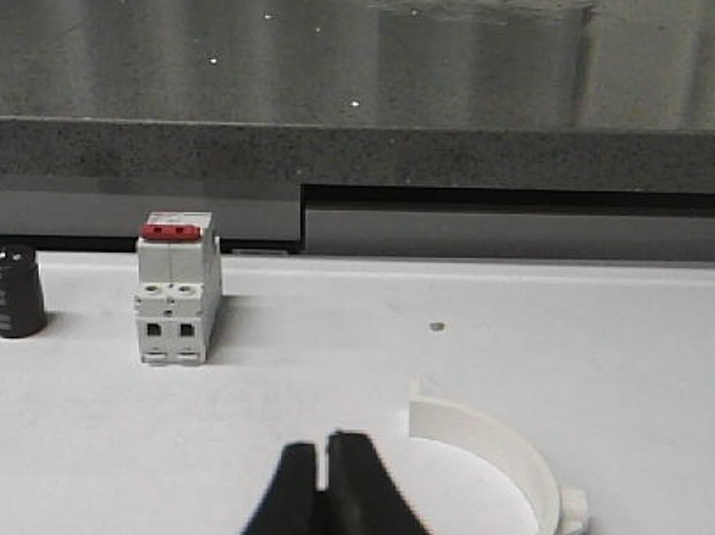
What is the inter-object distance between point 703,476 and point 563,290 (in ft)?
0.577

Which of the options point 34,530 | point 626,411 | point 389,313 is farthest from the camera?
point 389,313

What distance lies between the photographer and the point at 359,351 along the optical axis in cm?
48.5

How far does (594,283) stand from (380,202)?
0.485 ft

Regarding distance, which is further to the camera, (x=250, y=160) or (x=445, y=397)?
(x=250, y=160)

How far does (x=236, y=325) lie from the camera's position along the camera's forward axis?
50.6cm

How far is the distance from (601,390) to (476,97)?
22.8 centimetres

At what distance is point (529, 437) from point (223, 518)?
15.3cm

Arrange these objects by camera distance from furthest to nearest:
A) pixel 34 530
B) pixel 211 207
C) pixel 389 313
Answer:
pixel 211 207
pixel 389 313
pixel 34 530

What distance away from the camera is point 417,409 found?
41.4 centimetres

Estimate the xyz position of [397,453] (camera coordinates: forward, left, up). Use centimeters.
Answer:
(40.9, -1.9, -8.8)

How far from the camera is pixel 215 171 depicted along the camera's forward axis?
1.775 ft

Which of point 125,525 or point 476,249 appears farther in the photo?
point 476,249

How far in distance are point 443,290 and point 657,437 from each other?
0.554ft

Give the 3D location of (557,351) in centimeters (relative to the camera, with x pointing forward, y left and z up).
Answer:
(49.2, -11.2, -4.7)

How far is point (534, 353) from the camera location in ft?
1.605

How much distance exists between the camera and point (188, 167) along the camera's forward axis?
1.770 ft

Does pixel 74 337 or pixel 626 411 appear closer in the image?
pixel 626 411

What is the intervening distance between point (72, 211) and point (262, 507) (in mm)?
514

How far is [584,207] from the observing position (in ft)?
1.903

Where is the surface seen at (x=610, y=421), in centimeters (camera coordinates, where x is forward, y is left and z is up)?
(43.7, -12.5, -7.7)

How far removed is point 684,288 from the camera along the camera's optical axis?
56.4 cm

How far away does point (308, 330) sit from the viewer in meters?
0.504
